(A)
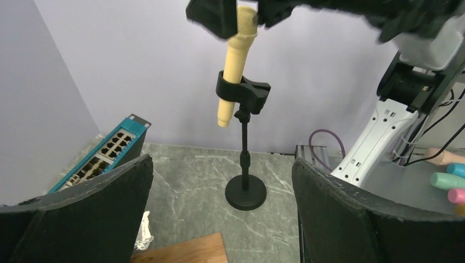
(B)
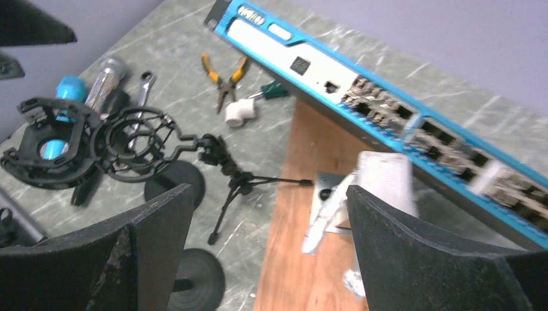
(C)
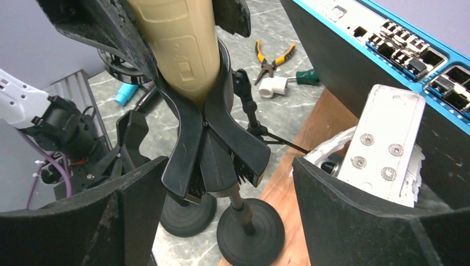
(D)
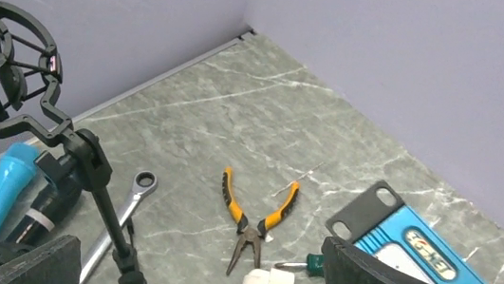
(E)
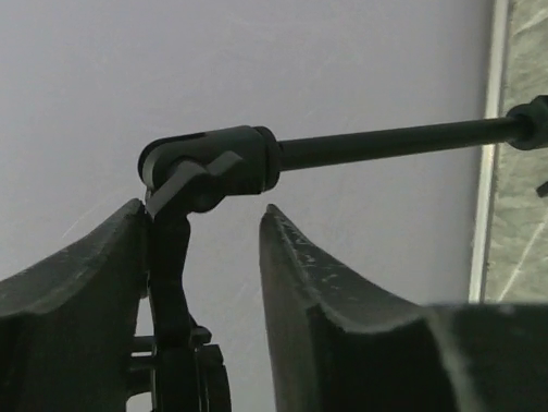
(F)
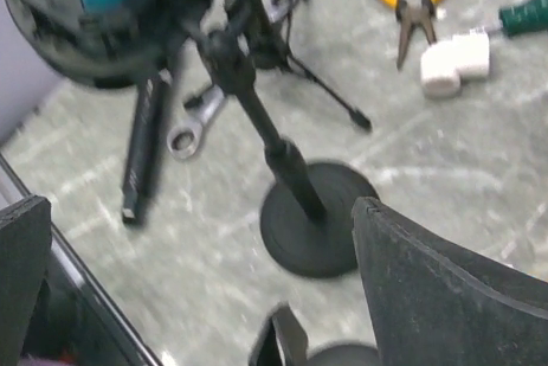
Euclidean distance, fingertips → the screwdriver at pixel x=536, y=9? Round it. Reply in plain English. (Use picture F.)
Measured from the fingertips, the screwdriver at pixel x=536, y=9 is 44 cm away.
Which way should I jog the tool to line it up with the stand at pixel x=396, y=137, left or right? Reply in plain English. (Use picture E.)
To reach the stand at pixel x=396, y=137, the hand has to go right.
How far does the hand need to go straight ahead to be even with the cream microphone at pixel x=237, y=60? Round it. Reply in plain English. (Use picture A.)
Looking down the gripper's axis, the fingertips are behind the cream microphone at pixel x=237, y=60 by 25 cm.
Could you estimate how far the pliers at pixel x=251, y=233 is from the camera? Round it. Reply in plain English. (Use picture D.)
Seen from the camera, the pliers at pixel x=251, y=233 lies at a depth of 53 cm.
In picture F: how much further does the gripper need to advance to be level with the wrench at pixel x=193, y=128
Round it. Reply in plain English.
The gripper's remaining advance to be level with the wrench at pixel x=193, y=128 is 29 cm.
